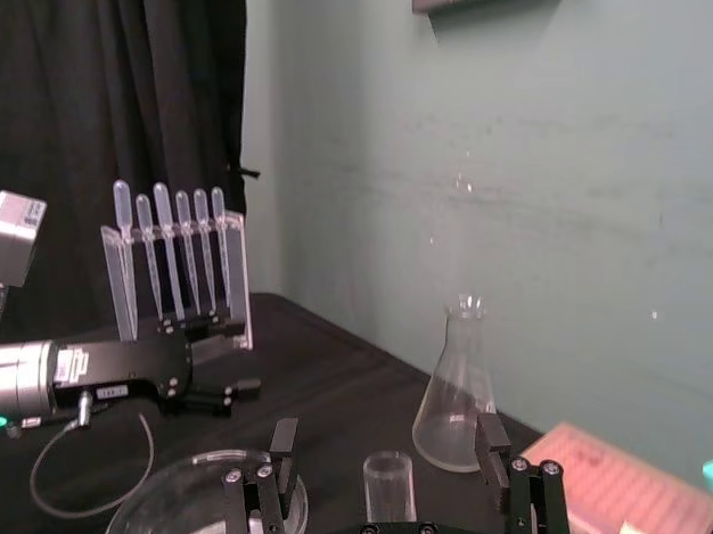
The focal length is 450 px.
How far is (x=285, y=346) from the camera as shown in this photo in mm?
678

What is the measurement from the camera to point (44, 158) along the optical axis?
3.216 ft

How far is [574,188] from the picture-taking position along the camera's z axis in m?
0.649

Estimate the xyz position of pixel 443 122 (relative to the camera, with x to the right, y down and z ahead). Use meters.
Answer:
(0.159, -0.264, 0.818)

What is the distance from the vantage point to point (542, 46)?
2.149ft

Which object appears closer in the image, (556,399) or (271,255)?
(556,399)

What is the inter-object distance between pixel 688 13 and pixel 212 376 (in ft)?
2.391

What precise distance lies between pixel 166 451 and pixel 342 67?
34.37 inches

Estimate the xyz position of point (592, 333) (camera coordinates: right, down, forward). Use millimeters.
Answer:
(351, 98, 657)

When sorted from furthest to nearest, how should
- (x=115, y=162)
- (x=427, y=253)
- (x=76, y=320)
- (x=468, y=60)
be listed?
(x=76, y=320), (x=115, y=162), (x=427, y=253), (x=468, y=60)

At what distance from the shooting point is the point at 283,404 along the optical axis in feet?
1.751

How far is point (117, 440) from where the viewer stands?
461mm

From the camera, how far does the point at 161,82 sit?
2.683 feet

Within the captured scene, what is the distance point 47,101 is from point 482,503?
1.114 metres

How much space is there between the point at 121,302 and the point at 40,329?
2.335ft

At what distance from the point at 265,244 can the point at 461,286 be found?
78.0cm

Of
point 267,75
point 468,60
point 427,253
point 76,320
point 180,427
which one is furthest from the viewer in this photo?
point 267,75

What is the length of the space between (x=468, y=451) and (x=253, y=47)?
1290 mm

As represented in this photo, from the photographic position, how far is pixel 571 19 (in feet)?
2.032

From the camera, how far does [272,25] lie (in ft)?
4.007

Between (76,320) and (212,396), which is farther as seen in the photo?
(76,320)

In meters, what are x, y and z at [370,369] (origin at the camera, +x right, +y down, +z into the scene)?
(0.020, 0.142, 0.617)

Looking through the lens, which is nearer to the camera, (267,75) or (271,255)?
(267,75)
